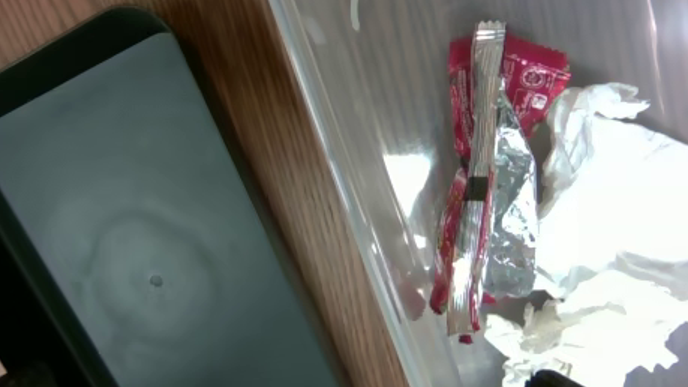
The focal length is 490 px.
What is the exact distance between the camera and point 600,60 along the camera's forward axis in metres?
0.24

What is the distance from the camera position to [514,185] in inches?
8.05

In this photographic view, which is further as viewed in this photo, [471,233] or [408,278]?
[408,278]

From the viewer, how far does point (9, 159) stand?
0.885 ft

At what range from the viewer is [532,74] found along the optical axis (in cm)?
20.8

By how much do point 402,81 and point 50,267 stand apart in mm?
240

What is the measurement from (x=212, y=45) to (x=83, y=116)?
0.280 feet

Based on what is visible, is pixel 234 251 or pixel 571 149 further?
pixel 234 251

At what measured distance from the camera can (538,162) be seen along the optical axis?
0.22m

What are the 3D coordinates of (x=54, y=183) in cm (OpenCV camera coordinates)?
(-17.2, -0.6, 27.2)

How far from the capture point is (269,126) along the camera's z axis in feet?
0.85

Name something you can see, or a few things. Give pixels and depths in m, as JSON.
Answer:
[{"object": "tub", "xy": [381, 203], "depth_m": 0.267}]

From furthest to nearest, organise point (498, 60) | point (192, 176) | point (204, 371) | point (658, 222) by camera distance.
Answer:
1. point (204, 371)
2. point (192, 176)
3. point (658, 222)
4. point (498, 60)

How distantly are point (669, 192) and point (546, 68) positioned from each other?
0.262ft

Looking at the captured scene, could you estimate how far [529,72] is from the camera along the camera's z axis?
0.684ft

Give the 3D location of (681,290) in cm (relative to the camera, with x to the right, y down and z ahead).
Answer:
(15.1, 4.4, 23.3)

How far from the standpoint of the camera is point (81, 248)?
28.3 centimetres

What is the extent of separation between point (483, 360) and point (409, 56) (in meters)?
0.17
